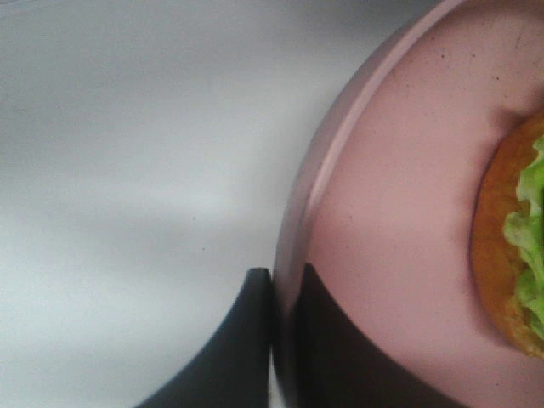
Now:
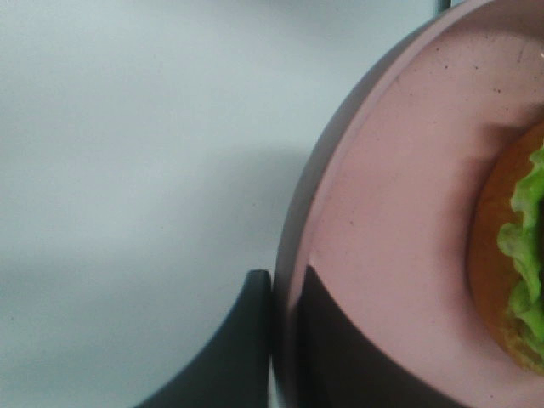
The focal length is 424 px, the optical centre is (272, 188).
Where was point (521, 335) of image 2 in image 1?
moved
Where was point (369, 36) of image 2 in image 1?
[253, 246]
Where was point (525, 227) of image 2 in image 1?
moved
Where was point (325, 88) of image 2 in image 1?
[154, 333]
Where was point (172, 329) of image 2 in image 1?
out of view
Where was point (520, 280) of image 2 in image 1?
moved
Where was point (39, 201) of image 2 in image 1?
out of view
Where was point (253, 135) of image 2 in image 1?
out of view
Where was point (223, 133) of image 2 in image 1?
out of view
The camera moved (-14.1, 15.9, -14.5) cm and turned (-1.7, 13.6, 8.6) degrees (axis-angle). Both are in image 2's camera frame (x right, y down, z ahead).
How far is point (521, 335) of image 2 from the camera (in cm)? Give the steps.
Match in image 1: it moved, so can't triangulate
Depth: about 14.0 cm
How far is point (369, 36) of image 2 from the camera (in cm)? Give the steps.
Match in image 1: (253, 246)
Lens distortion: small
Corrected for the turn = (253, 246) rotated by (1.7, -13.6, -8.6) degrees = (158, 245)
Disparity in x = 158 - 369 = -211 px
Pixels from centre = 158 - 272 = -114 px
Depth = (focal length * move right - pixels from centre * move ahead) / disparity = (424 * (-14.1) - (-114) * (-14.5)) / (-211) = (-5978.4 - 1653) / (-211) = -7631.4 / (-211) = 36.2 cm
